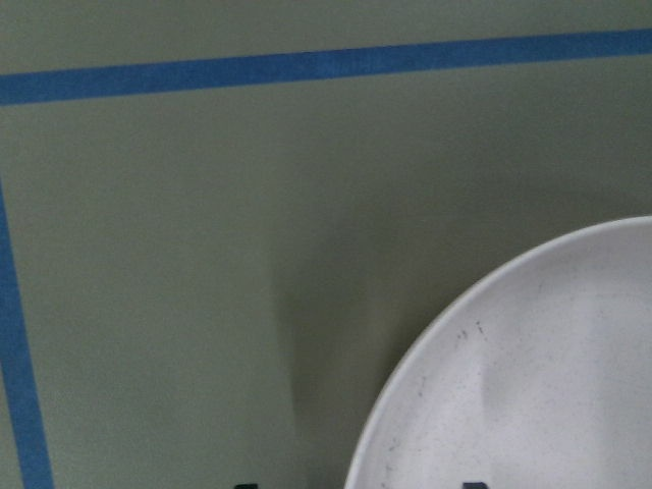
What distance separates pixel (x=599, y=412) from the camera?
A. 8 cm
B. 18 cm
-> B.
Can you tell how far pixel (x=273, y=258) is from the camera?
A. 37 cm
B. 8 cm
C. 17 cm
D. 80 cm
-> C.
How far apart are pixel (x=273, y=258) and pixel (x=565, y=465) in real space, point to point?
A. 9 cm
B. 14 cm
-> B.
